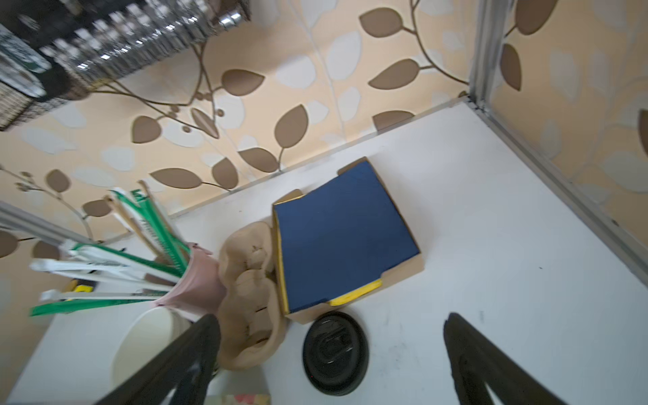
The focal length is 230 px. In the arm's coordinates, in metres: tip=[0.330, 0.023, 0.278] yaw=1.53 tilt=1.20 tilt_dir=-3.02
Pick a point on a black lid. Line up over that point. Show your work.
Black lid: at (336, 348)
Where the gripper would land: (409, 379)
Gap right in the image: about -0.083 m
Gap up in the image: about 0.030 m
Image right, in the arm's axes = (cos(yaw), sin(yaw)) = (cos(1.53), sin(1.53)) = (0.041, 0.999)
Image up, in the arm's axes = (-sin(yaw), cos(yaw)) = (-0.999, 0.041)
Move = gap right * image right + gap up * image up = -0.083 * (0.041, 0.999) + 0.030 * (-0.999, 0.041) = (-0.033, -0.082) m
Target = tip + move = (0.330, 0.023) + (-0.033, -0.082) = (0.297, -0.059) m
Distance to move = sqrt((-0.033)^2 + (-0.082)^2) = 0.088 m
Already lined up (within 0.02 m)? 0.088 >= 0.02, so no
